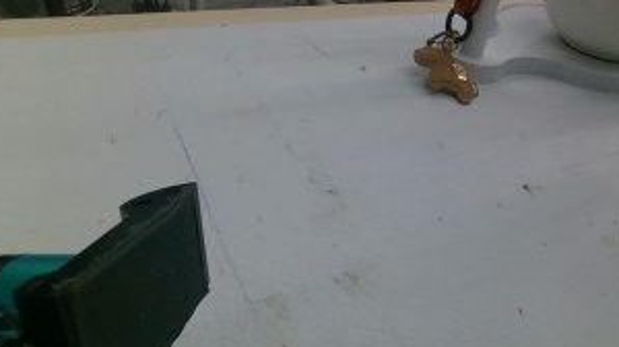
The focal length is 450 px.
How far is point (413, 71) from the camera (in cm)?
35.5
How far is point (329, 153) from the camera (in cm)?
25.9
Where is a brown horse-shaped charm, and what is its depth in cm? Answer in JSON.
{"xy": [448, 73], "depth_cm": 33.3}
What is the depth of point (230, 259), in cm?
19.2
